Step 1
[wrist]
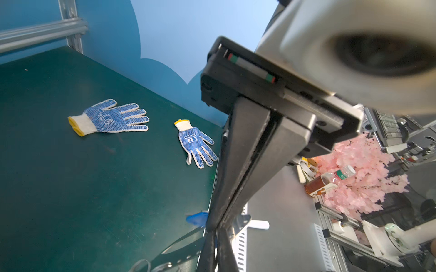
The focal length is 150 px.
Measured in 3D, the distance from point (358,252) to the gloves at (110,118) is 108.3 cm.
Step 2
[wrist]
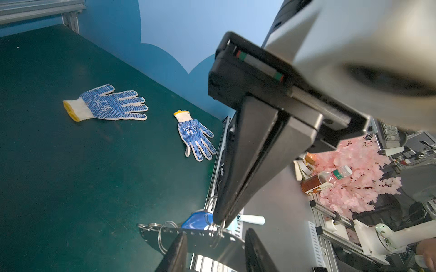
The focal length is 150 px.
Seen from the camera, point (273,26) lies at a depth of 9.7 cm.
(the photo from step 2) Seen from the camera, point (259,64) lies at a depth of 8.7 cm.
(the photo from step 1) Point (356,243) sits 65.3 cm from the camera.
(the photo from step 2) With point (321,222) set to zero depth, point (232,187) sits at -58.7 cm.
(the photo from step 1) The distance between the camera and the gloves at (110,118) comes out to 49.7 cm.
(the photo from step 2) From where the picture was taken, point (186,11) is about 51.6 cm away.
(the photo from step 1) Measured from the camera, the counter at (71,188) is 35.5 cm away.
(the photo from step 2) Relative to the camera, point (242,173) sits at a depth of 9.4 cm.
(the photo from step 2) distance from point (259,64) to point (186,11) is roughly 59.8 cm
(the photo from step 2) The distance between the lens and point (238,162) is 9.3 cm.
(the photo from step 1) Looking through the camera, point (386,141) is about 47.4 cm away.
